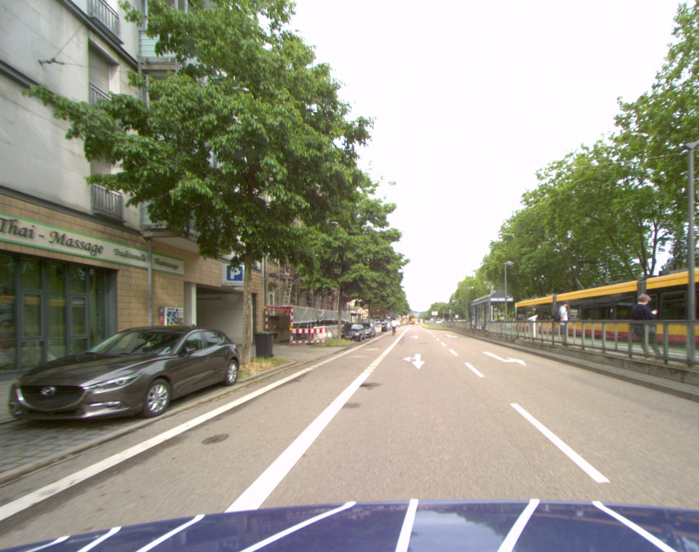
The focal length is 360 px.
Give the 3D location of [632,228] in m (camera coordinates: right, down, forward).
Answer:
(21.19, -3.70, 23.94)

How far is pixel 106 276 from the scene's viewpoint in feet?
40.9

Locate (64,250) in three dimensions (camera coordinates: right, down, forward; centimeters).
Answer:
(-710, -53, 1083)

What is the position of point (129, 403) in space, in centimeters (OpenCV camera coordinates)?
(-316, 192, 575)

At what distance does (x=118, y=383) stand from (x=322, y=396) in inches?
142

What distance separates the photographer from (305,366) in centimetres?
1355

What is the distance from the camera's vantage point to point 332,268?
25.0 metres

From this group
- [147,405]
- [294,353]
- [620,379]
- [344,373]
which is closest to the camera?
[147,405]

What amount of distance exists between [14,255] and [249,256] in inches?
194

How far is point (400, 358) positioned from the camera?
15.1 metres

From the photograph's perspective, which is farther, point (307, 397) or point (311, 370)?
point (311, 370)

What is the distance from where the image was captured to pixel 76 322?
12100 mm

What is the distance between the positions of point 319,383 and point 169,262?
828cm

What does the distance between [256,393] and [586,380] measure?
8193 millimetres

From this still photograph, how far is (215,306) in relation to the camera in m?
22.2

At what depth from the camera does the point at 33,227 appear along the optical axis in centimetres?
1021

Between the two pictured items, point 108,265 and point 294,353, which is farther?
point 294,353

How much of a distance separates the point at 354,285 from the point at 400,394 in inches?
634

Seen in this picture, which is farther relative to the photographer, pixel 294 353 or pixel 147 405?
pixel 294 353

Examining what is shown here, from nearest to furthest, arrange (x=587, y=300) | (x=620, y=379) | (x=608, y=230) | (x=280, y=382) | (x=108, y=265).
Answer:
(x=620, y=379) → (x=280, y=382) → (x=108, y=265) → (x=587, y=300) → (x=608, y=230)

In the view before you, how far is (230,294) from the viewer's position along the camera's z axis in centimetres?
2201

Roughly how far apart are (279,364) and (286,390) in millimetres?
4560

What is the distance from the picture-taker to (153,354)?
817 cm
